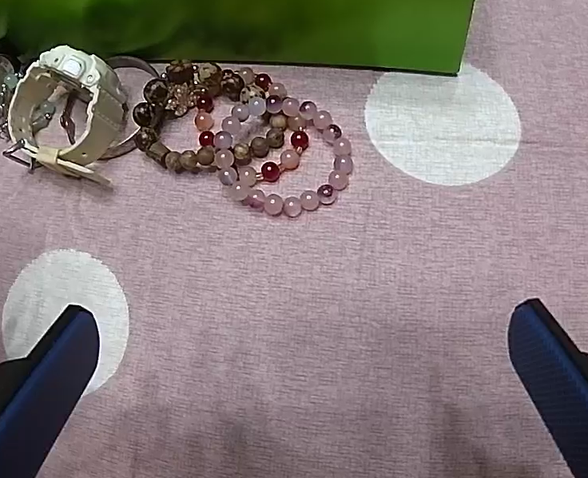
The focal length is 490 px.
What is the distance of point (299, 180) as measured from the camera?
21.2 cm

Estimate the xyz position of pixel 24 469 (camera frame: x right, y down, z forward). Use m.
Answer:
(-0.050, 0.046, 0.076)

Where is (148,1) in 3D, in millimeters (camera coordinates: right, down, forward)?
(-68, -106, 199)

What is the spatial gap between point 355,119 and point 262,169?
4.8cm

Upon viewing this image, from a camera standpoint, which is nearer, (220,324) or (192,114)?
(220,324)

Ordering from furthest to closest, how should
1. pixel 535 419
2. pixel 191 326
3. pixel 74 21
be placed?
pixel 74 21, pixel 191 326, pixel 535 419

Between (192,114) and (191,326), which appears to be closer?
(191,326)

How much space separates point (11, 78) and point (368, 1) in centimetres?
20.6

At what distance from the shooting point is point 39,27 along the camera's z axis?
226 millimetres

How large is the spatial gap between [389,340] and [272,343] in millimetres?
45

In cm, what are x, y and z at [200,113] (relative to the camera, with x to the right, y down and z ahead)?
(-4.5, -5.8, 22.4)

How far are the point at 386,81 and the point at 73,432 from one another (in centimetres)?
21.5

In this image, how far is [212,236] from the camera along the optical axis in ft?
0.686

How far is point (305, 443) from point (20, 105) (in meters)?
0.213

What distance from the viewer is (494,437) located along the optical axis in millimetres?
167

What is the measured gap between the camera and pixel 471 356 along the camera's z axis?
0.586ft

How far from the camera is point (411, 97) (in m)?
0.217

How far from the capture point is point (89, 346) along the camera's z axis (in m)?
0.111

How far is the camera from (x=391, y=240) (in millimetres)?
198

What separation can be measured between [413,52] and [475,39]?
4.7 centimetres

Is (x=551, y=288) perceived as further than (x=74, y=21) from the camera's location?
No

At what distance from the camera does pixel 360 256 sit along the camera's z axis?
0.647 ft

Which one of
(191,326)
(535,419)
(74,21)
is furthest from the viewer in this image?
(74,21)
